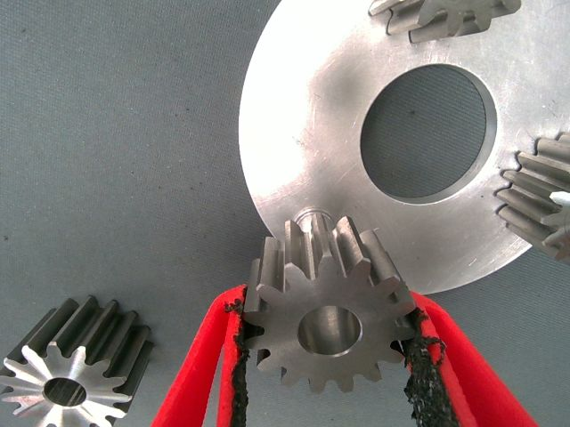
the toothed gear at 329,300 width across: 39 mm.
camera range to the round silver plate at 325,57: 116 mm.
